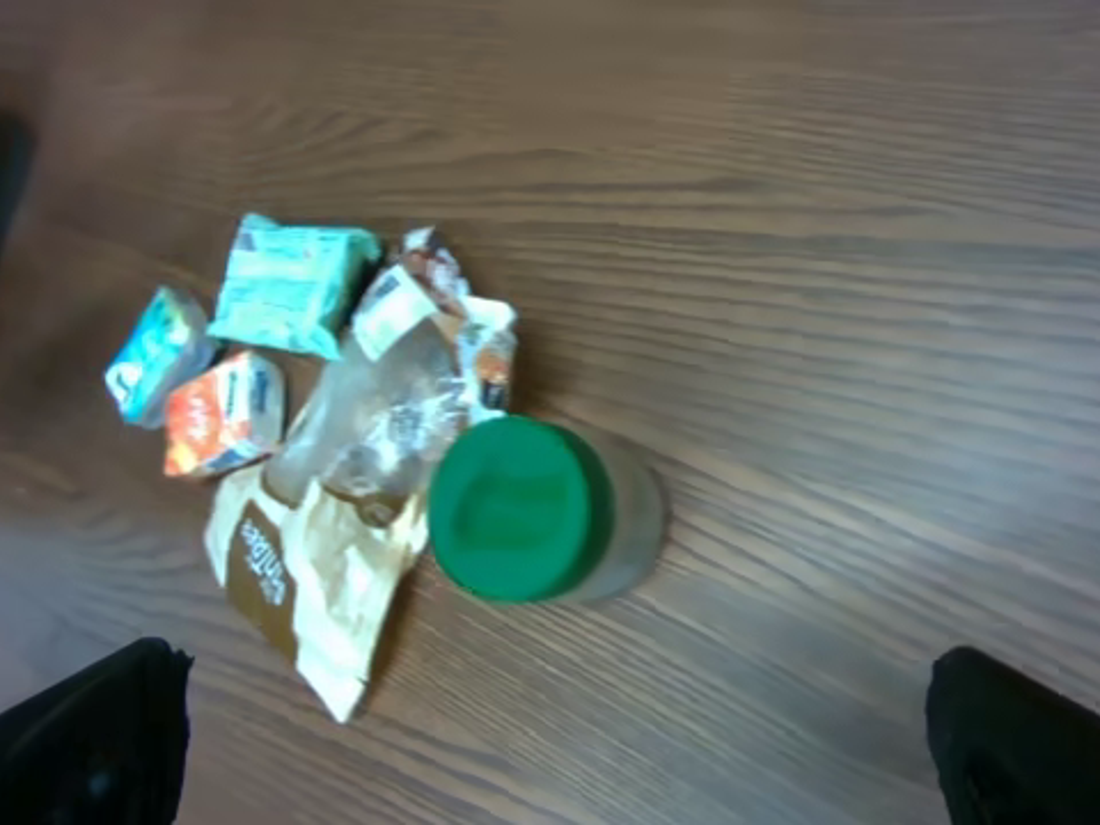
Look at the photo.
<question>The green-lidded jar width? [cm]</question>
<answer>5.9 centimeters</answer>
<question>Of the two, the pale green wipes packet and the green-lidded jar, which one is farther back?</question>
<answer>the pale green wipes packet</answer>
